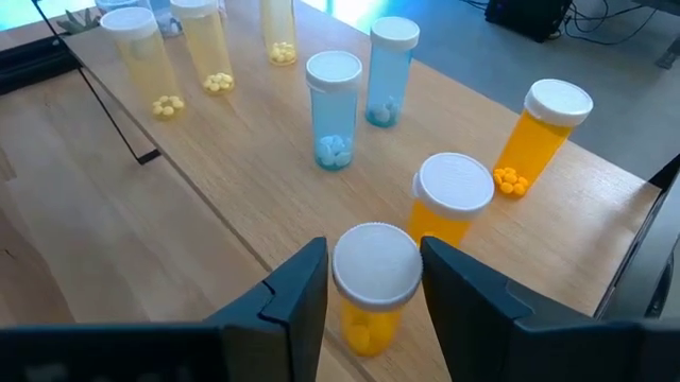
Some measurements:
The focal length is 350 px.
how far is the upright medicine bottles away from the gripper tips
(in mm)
84 millimetres
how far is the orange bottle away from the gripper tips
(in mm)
18 millimetres
